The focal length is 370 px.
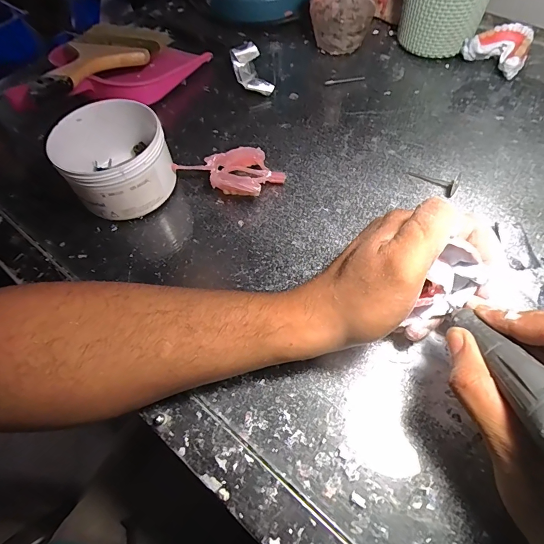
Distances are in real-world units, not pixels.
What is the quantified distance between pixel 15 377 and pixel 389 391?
224 mm

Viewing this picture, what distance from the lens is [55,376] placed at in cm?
20.3

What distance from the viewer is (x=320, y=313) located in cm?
21.7

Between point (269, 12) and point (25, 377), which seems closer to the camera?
point (25, 377)

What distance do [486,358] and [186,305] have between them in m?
0.17

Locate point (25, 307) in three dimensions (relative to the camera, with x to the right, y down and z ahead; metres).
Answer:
(-0.142, 0.020, 0.211)

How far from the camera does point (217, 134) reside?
391mm

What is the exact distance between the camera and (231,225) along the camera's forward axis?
32.5 centimetres

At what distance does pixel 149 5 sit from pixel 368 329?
1.892 ft

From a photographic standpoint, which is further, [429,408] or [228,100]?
[228,100]

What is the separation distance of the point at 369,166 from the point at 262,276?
157 mm

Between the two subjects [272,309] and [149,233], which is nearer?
[272,309]

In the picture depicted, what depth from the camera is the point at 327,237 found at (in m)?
0.31

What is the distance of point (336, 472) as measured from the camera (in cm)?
22.5

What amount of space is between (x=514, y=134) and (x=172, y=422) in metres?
0.41

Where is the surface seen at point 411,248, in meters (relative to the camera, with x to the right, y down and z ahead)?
(0.072, -0.012, 0.191)

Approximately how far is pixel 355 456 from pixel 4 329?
0.22 metres

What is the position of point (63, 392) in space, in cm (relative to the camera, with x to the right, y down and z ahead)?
(-11.6, 6.7, 20.5)

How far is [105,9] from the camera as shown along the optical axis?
2.326 ft

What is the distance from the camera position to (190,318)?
0.22 m

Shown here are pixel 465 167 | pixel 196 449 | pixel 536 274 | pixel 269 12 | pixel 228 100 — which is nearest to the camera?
pixel 196 449

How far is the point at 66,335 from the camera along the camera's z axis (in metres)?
0.21

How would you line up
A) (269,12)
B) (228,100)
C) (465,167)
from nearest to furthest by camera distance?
(465,167)
(228,100)
(269,12)
